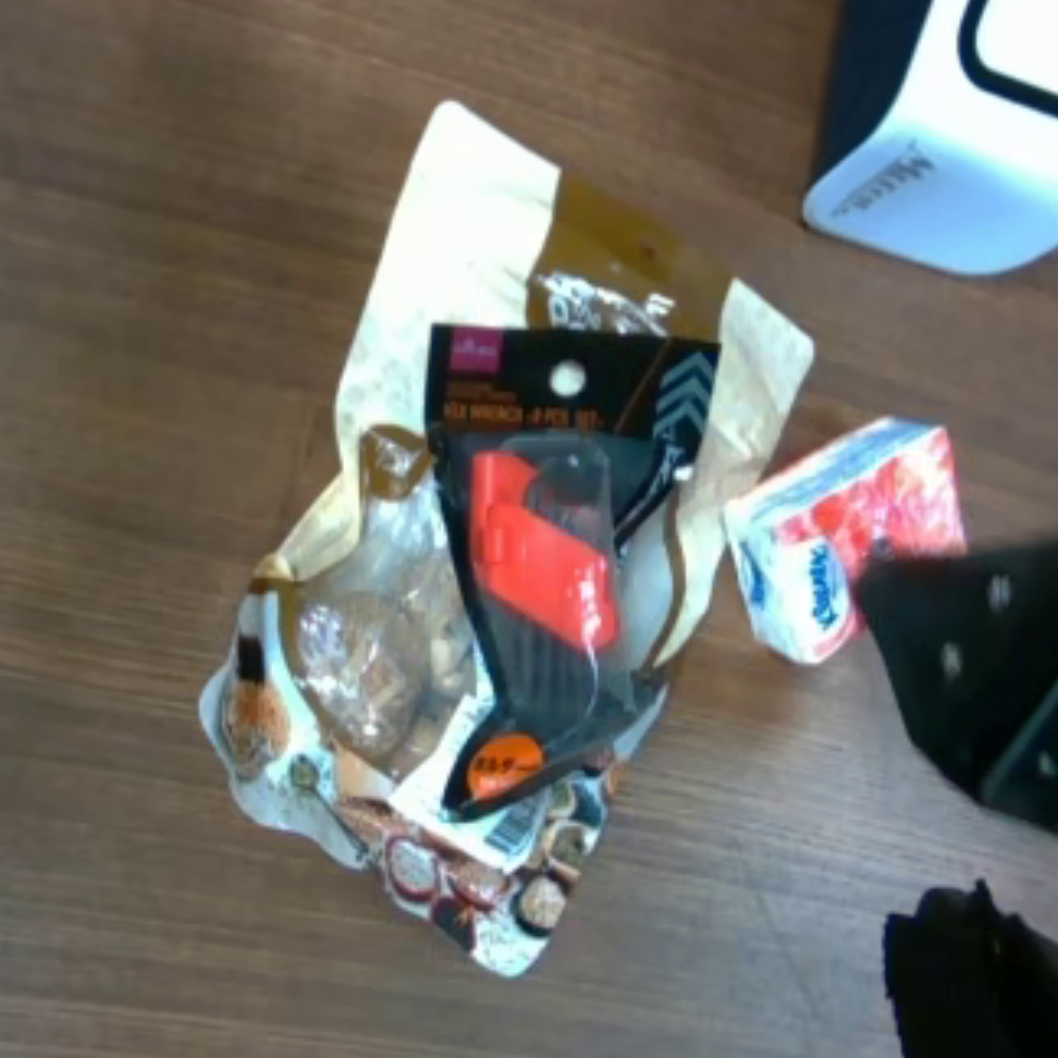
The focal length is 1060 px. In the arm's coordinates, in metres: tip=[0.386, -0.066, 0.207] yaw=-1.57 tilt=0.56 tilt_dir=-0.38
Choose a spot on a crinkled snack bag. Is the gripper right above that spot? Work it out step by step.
Crinkled snack bag: pixel (390, 671)
Where the gripper would land: (195, 738)
Gap right in the image ≈ 0.050 m
Gap up in the image ≈ 0.020 m
Image right, in the arm's axes = (cos(yaw), sin(yaw)) = (cos(-1.57), sin(-1.57)) = (0.001, -1.000)
Image up, in the arm's axes = (-sin(yaw), cos(yaw)) = (1.000, 0.001)
Move = gap right · image right + gap up · image up = 0.050 · (0.001, -1.000) + 0.020 · (1.000, 0.001) = (0.020, -0.050) m
Target = tip + move = (0.386, -0.066) + (0.020, -0.050) = (0.406, -0.116) m
Length of the move = √(0.020² + (-0.050)²) = 0.054 m
Lined up (within 0.02 m)? 0.054 ≥ 0.02, so no
